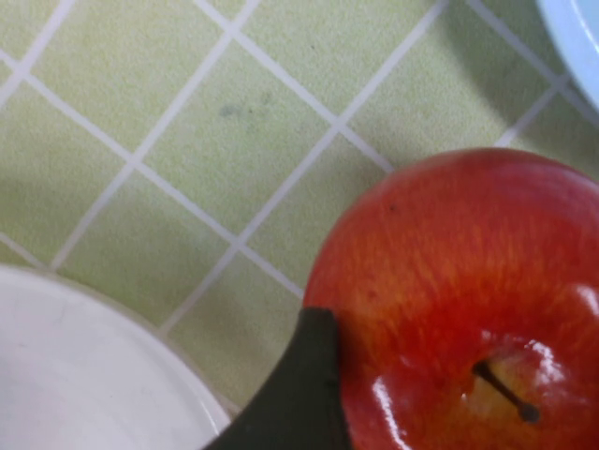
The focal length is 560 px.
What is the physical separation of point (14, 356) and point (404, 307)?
154mm

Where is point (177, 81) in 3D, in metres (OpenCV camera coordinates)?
(-0.035, -0.045, 0.167)

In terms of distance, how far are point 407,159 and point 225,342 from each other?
0.279ft

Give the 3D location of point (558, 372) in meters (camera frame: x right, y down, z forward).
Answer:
(0.045, 0.024, 0.097)

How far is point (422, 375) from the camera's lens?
10.0 cm

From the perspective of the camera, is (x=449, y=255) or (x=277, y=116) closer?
(x=449, y=255)

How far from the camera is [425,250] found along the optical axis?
0.102 m

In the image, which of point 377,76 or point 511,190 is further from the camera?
point 377,76

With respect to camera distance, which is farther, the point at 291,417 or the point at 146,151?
the point at 146,151

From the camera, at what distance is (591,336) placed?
0.312 ft

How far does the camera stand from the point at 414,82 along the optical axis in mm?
162

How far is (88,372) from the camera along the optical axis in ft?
0.645

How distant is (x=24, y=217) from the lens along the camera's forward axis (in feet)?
0.601

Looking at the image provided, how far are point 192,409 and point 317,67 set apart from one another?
0.120 metres

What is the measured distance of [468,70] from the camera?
160 millimetres

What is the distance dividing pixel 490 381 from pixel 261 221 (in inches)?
3.73

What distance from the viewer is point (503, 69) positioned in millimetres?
159

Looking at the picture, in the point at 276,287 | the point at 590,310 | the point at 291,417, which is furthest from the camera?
the point at 276,287

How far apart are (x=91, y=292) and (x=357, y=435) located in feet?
0.449

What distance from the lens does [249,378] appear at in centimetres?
19.4

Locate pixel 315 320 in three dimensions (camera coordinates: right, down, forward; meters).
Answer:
(0.004, 0.016, 0.102)

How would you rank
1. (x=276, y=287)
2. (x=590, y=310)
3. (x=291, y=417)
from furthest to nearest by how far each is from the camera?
1. (x=276, y=287)
2. (x=590, y=310)
3. (x=291, y=417)

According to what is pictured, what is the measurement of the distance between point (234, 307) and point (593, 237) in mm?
117
